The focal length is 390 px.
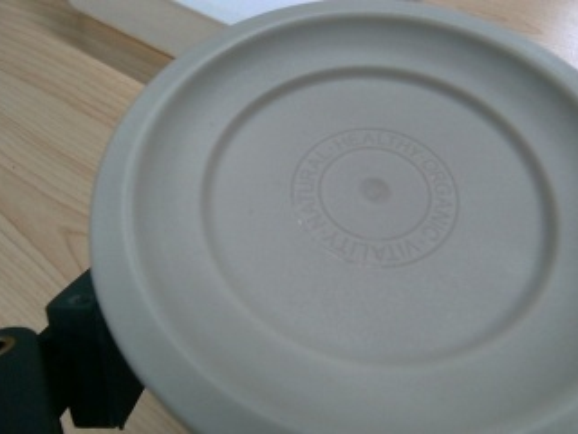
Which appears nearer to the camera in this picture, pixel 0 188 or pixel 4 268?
pixel 4 268

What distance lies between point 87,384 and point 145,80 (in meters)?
0.213

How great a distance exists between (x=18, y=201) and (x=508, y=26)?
1.030 ft

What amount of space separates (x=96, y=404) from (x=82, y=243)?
12.8 centimetres

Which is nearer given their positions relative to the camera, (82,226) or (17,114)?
(82,226)

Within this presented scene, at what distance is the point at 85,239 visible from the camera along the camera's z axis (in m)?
0.181

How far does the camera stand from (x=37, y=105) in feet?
0.765

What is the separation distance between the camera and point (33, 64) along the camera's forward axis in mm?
255

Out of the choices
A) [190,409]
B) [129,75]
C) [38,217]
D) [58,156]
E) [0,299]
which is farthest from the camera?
[129,75]

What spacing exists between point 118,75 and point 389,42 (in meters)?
0.206

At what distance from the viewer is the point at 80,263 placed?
17.4 centimetres

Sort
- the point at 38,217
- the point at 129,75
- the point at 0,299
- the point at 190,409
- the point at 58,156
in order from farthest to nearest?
the point at 129,75, the point at 58,156, the point at 38,217, the point at 0,299, the point at 190,409

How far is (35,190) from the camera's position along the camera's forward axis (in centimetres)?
19.8

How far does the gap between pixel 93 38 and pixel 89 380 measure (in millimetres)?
267

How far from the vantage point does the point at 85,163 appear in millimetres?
206

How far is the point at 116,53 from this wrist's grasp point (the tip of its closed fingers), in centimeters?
22.3

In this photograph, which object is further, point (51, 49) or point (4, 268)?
point (51, 49)

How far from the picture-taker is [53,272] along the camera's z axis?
0.173m

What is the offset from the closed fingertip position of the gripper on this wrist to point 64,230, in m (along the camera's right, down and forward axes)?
(-0.118, 0.000, 0.073)

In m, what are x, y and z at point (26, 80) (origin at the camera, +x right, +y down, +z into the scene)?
(-0.158, -0.082, 0.246)

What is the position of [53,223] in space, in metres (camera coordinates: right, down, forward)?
(-0.108, 0.003, 0.187)

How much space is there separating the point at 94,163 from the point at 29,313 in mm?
79

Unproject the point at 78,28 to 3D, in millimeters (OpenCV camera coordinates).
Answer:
(-143, -129, 276)

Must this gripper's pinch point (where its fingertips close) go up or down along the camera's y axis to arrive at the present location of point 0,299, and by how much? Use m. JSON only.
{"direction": "down", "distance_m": 0.027}

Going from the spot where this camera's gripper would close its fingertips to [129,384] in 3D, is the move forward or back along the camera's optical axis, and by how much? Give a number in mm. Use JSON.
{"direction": "back", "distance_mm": 40}

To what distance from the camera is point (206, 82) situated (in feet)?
0.276

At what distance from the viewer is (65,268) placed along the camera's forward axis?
17.3 centimetres
